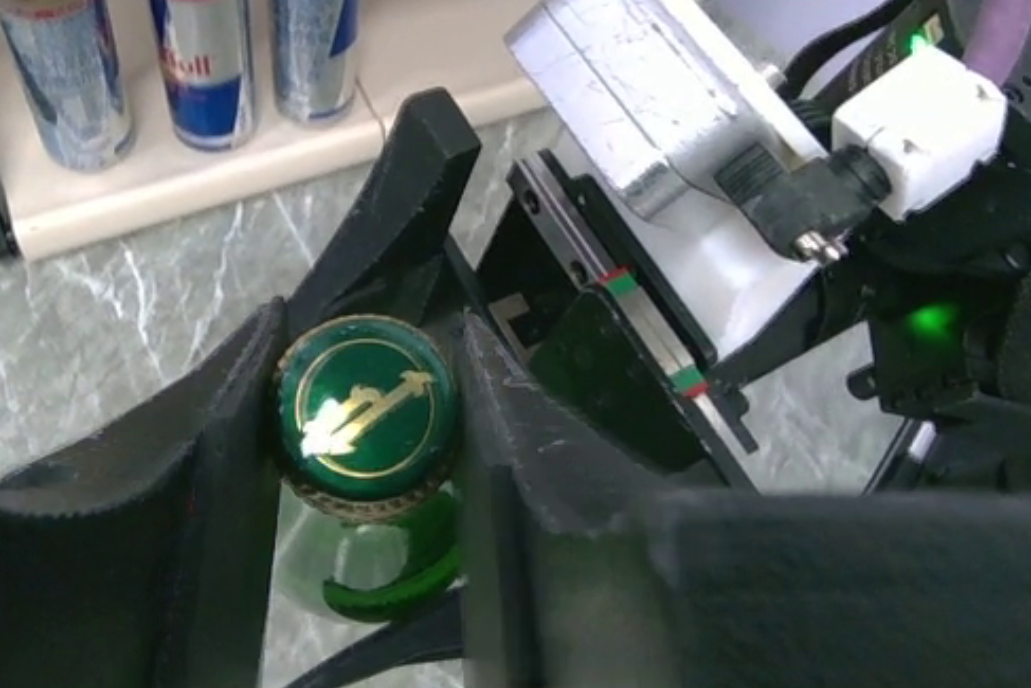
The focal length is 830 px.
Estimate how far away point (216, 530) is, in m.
0.093
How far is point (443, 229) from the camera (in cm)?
20.7
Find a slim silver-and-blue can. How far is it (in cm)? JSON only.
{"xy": [58, 26], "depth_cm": 39.4}
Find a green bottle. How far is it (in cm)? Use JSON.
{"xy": [367, 401], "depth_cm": 12.0}
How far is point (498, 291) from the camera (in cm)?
22.4
